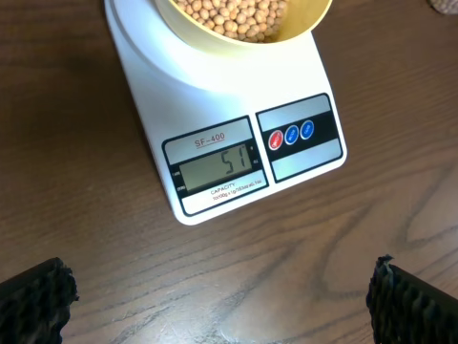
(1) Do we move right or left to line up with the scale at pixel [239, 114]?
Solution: right
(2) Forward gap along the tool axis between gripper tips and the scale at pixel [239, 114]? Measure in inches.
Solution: 6 inches
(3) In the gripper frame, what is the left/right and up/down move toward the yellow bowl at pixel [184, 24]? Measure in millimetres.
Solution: left 20 millimetres and up 70 millimetres
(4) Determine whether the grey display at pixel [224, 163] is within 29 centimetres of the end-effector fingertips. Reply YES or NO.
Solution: YES
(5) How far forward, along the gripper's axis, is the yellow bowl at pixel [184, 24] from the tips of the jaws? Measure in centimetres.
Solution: 11 centimetres
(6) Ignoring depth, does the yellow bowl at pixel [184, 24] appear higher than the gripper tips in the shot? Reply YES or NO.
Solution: YES
